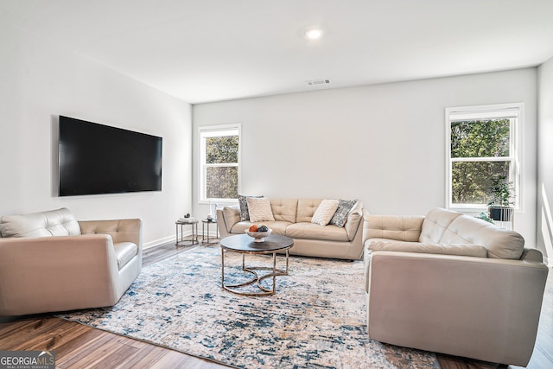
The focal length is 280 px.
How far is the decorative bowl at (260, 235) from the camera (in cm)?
302.3
